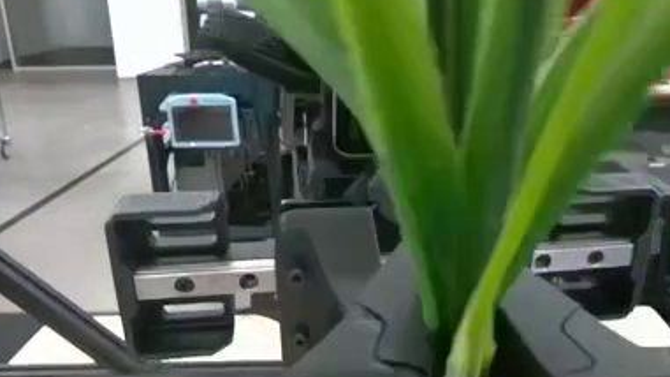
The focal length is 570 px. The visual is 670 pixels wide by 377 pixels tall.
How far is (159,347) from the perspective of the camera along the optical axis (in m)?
0.20

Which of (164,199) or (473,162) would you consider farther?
(164,199)

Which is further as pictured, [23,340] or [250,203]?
[250,203]

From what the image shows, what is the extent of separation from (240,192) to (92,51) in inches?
114.30

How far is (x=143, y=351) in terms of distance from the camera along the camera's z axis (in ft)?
0.66

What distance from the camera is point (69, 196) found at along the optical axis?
349.5 cm

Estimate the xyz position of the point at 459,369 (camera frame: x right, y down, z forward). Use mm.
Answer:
(17, 25, 77)

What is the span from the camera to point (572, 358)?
61 millimetres

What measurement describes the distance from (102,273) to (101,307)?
29.2 cm

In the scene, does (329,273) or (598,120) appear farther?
(329,273)

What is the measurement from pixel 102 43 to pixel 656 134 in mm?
4280

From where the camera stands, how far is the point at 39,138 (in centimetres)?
459.9

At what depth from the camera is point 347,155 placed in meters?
0.21

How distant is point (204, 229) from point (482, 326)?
0.13m

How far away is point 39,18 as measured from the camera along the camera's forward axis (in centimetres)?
480.7

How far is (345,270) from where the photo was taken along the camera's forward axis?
165 millimetres

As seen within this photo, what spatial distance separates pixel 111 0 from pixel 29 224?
2.41 metres

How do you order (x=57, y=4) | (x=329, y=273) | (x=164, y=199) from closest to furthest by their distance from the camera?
1. (x=329, y=273)
2. (x=164, y=199)
3. (x=57, y=4)

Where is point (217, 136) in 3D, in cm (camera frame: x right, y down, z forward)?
(-49.3, -22.5, 248.6)

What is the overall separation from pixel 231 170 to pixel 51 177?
5.673 ft

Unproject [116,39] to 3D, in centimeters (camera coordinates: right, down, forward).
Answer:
(-181.0, -125.4, 491.7)

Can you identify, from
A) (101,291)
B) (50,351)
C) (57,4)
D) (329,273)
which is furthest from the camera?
(57,4)

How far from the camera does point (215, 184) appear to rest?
2.71 m
